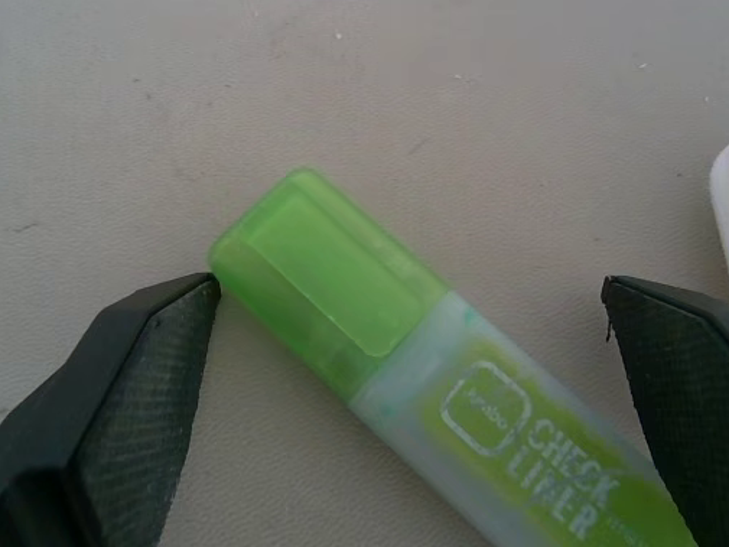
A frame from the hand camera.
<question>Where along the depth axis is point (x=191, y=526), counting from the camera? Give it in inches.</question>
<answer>3.4 in</answer>
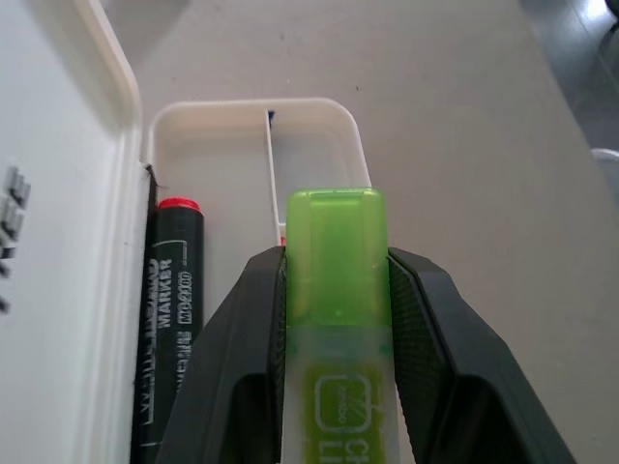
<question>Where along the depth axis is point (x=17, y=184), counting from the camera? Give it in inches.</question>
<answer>3.6 in</answer>
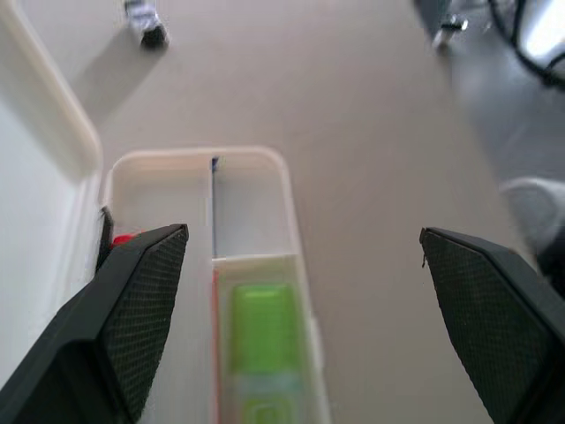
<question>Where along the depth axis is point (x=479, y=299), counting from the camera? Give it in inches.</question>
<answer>2.9 in</answer>
